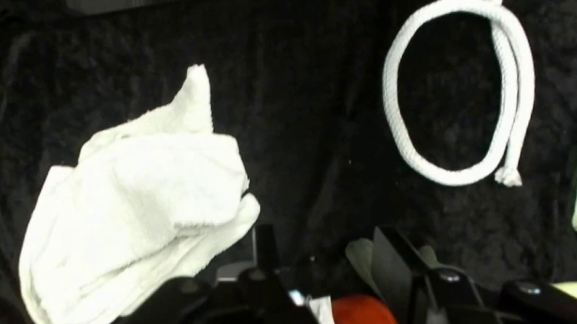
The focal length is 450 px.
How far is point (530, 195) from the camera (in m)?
0.45
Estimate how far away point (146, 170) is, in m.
0.38
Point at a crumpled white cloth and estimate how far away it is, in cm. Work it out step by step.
Location: (138, 208)
Edges: (20, 292), (236, 140)
Size in pixels = √((236 − 20)² + (292 − 140)²) = 264 px
Actual size ≈ 23.0 cm
Distance = focal length × actual size / size in pixels = 450 × 23.0 / 264 = 39.2 cm
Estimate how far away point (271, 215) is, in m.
0.43
